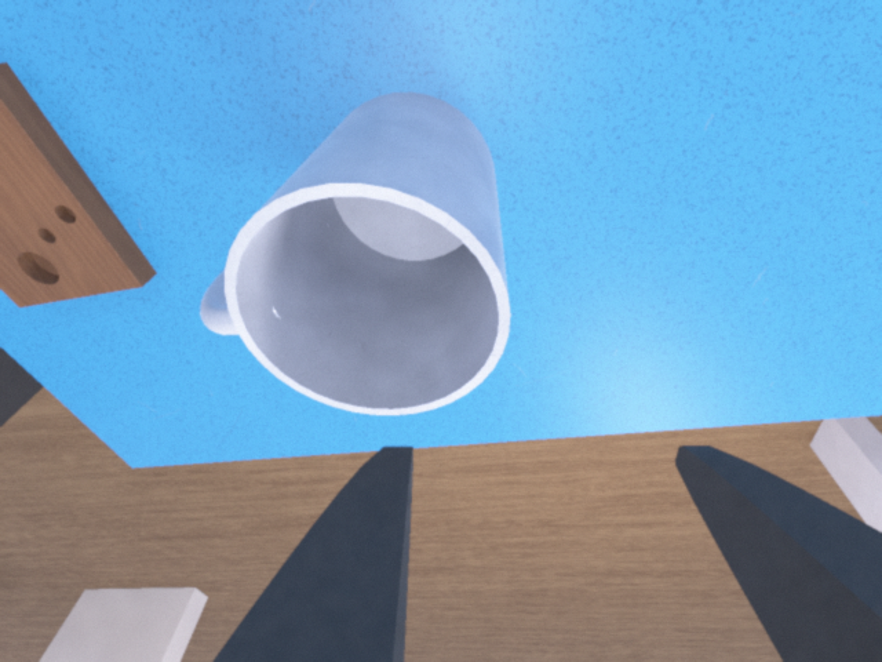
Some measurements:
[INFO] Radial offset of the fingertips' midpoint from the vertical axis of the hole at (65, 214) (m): 0.212 m
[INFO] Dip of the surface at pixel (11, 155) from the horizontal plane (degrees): 0°
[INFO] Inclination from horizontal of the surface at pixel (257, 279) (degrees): 90°
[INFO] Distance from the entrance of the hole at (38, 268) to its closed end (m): 0.009 m
